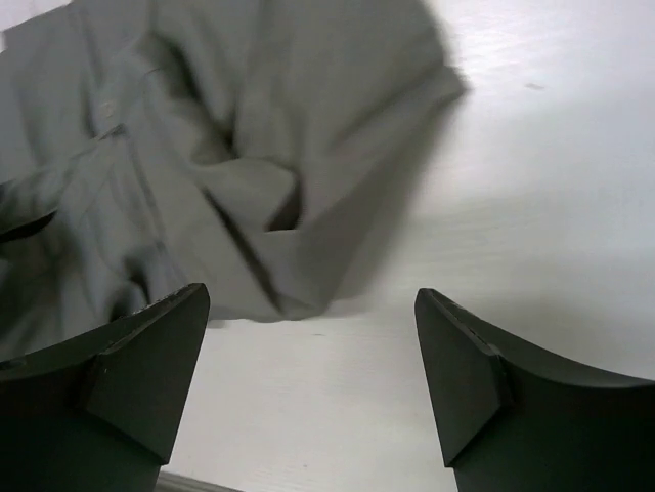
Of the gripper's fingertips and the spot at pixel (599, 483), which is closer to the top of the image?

the gripper's fingertips

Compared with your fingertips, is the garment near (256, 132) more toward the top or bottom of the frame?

top

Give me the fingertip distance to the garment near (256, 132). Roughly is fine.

16 cm

